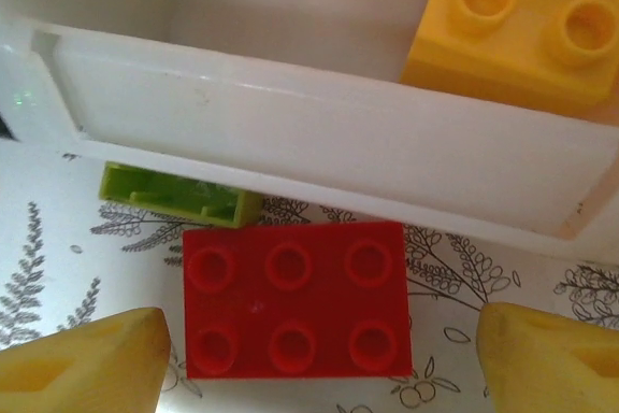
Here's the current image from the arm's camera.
**Question:** On a mirror-reversed display of this view, which side of the lime green brick at (175, 196) would the red brick at (296, 300) show up on, right or left?
**Answer:** left

**Question:** Suppose a calibration error shifted a marker from the lime green brick at (175, 196) to the red brick at (296, 300). In which direction is the shift, left or right?
**Answer:** right

